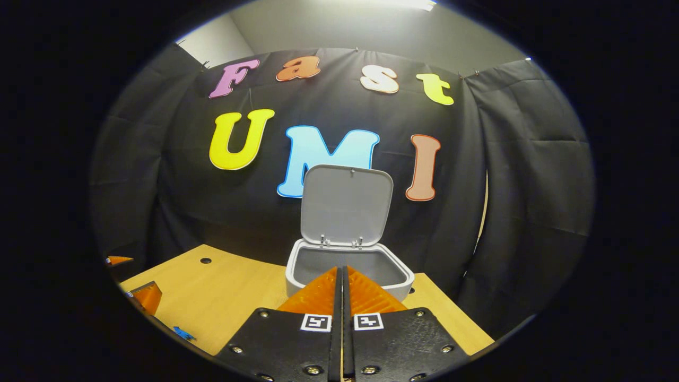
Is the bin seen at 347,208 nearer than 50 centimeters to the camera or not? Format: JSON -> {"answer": true}
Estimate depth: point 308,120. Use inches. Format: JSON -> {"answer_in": 22.2}
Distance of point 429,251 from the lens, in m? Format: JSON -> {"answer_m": 0.665}
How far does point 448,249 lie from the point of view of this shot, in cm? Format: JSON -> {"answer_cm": 64.0}
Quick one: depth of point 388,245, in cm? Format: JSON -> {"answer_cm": 64.2}
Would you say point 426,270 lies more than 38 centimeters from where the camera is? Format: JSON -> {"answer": true}
